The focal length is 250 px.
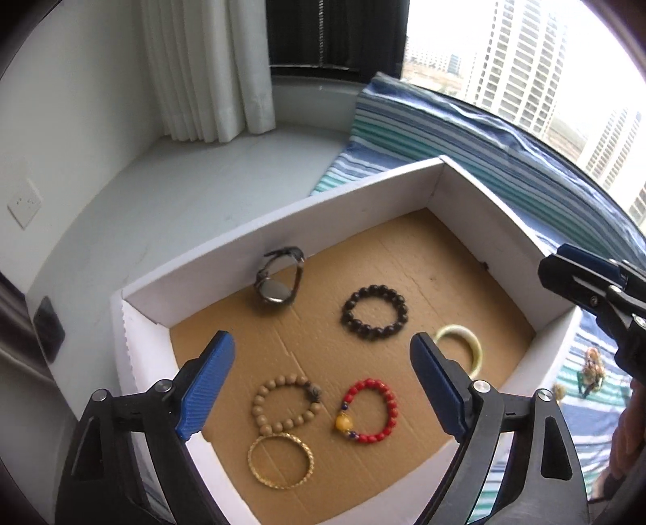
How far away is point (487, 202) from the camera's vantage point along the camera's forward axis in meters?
0.28

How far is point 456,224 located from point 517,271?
0.401 ft

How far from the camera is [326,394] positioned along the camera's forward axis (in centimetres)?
23.2

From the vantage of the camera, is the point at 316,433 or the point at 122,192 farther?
the point at 122,192

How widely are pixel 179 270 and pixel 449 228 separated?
38.2 centimetres

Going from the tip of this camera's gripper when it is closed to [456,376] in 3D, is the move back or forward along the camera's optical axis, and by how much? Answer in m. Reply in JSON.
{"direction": "back", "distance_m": 0.057}

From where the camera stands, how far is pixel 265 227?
238mm

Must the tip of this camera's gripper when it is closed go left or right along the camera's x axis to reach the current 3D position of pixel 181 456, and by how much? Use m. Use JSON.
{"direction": "left", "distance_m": 0.036}

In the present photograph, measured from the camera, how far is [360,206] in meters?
0.30

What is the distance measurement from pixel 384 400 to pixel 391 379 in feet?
0.08

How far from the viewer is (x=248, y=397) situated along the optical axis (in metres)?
0.23

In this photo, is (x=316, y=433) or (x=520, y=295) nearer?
(x=316, y=433)

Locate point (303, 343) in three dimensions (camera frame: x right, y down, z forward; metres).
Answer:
(-0.019, 0.084, 0.263)

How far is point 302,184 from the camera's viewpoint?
1.378 feet

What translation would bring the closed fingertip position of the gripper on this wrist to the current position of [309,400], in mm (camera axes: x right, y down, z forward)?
(-11, 102, 98)

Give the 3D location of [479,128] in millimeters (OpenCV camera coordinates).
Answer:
(333, -291, 382)

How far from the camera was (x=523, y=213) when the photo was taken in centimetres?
40.6

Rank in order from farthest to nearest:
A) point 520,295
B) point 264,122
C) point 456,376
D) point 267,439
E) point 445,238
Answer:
1. point 264,122
2. point 445,238
3. point 520,295
4. point 267,439
5. point 456,376

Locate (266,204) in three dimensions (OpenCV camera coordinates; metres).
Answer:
(-0.090, -0.102, 0.392)

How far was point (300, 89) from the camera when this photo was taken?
470 millimetres

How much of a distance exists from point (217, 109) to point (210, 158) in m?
0.12

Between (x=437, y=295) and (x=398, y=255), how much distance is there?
77 millimetres

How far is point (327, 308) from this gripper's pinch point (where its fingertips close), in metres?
0.16

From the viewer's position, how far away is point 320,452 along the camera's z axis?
0.20 meters

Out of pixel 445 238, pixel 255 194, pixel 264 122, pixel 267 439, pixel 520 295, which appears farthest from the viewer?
pixel 264 122

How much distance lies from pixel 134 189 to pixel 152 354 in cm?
44.9

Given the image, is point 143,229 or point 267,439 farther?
point 143,229
